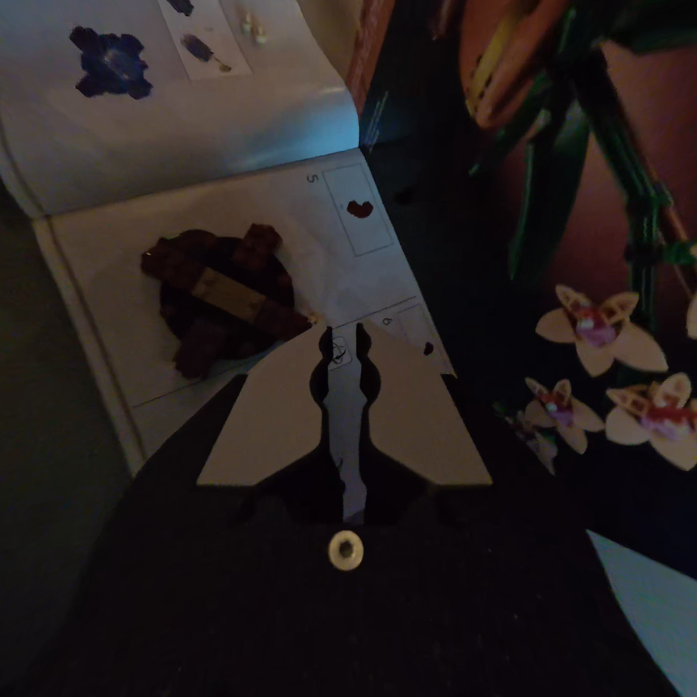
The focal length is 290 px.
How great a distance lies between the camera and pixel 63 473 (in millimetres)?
131

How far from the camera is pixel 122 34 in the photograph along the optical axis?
15.9cm

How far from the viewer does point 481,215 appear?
0.118m

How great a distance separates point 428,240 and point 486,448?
117mm

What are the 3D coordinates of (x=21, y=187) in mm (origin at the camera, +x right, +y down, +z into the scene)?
(-150, -73, 134)

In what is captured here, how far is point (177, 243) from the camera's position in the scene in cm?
15.0

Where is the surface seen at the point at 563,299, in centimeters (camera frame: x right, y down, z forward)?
(7.3, -1.7, 9.9)

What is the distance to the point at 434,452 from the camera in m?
0.070

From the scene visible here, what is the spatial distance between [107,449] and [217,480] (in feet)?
0.365

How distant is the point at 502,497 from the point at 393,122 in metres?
0.168

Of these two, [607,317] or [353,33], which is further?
[353,33]

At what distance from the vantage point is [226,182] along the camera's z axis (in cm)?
16.3

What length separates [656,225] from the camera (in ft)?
0.235

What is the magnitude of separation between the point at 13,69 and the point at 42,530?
0.720ft

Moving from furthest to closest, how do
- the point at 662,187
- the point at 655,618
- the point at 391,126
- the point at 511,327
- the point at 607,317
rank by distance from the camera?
1. the point at 655,618
2. the point at 391,126
3. the point at 511,327
4. the point at 607,317
5. the point at 662,187

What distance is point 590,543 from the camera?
0.054 metres

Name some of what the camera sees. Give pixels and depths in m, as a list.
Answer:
- grey table (41,339): 0.135 m
- open white paper instruction booklet (233,211): 0.162 m
